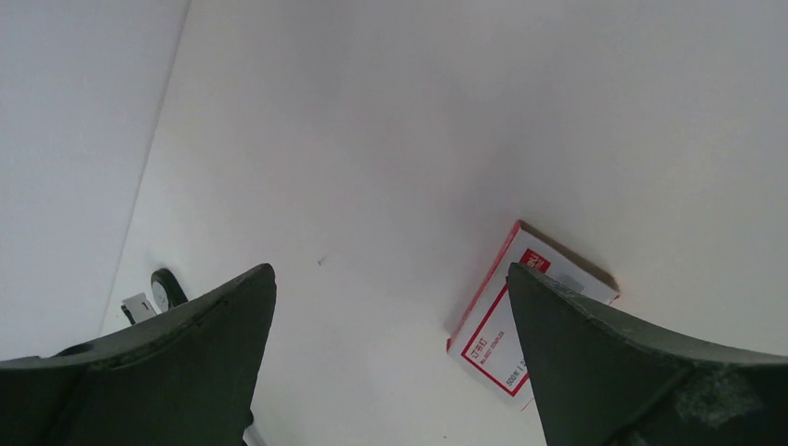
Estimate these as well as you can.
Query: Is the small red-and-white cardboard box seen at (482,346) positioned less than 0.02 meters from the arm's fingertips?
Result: no
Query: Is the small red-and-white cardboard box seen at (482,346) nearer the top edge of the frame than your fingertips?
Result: no
